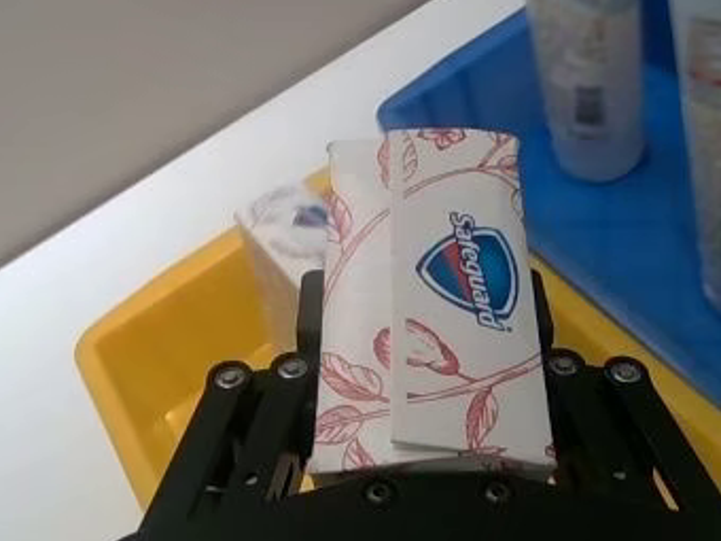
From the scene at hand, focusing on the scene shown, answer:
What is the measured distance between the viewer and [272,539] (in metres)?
0.11

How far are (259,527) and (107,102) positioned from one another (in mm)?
439

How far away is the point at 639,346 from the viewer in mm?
292

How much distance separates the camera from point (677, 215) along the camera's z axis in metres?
0.40

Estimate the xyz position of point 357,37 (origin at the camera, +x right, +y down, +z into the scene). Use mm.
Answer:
(-2, -165, 582)

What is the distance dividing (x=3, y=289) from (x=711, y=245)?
384 mm

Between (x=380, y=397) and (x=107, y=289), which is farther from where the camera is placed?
(x=107, y=289)

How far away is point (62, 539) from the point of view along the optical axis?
38.6cm

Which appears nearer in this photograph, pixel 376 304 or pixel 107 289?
pixel 376 304

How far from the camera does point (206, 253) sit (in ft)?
1.24

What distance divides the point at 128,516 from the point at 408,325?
0.29 metres

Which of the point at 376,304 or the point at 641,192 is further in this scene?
the point at 641,192

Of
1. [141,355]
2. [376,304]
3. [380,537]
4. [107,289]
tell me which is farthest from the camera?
[107,289]

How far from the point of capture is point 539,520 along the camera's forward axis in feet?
0.36

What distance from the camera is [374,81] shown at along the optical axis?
532 mm

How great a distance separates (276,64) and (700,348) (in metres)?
0.34

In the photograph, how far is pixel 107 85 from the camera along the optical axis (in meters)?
0.50

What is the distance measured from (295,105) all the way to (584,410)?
0.43 meters

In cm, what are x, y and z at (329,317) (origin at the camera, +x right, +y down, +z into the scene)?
(-0.5, 0.8, 14.3)

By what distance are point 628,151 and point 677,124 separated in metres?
0.05

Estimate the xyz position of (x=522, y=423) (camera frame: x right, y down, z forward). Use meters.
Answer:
(0.025, 0.023, 0.129)

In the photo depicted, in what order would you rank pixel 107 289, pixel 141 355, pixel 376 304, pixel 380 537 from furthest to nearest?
1. pixel 107 289
2. pixel 141 355
3. pixel 376 304
4. pixel 380 537

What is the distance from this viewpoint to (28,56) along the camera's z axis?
46.4cm
